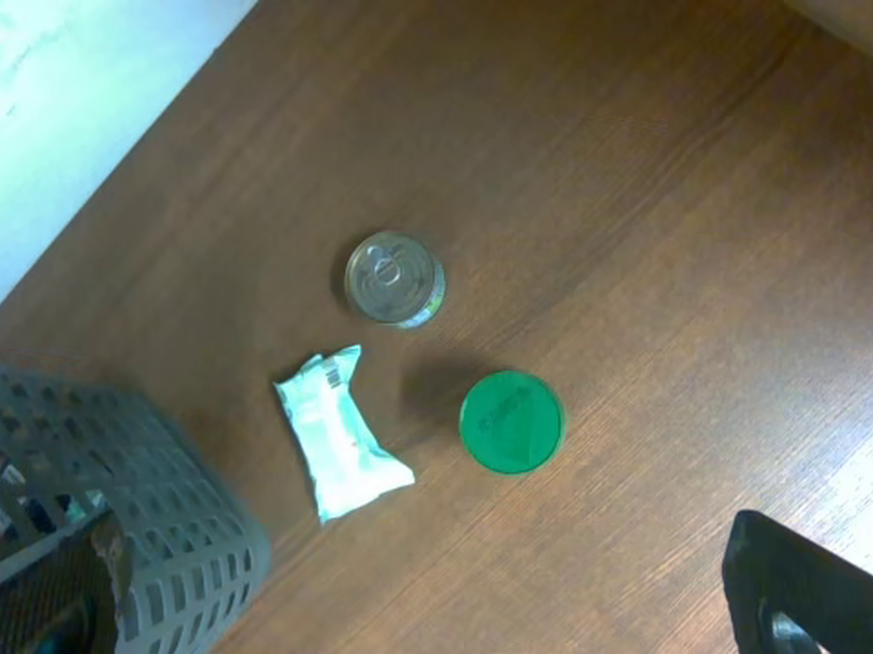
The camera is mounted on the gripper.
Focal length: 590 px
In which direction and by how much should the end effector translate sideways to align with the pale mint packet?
0.059 metres left
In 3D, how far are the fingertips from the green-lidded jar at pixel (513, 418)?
0.286 metres
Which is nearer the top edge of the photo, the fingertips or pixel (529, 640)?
the fingertips
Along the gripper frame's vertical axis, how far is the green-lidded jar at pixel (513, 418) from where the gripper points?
0.138 metres down
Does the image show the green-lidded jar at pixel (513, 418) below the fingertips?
no
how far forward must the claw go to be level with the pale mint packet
0.293 metres
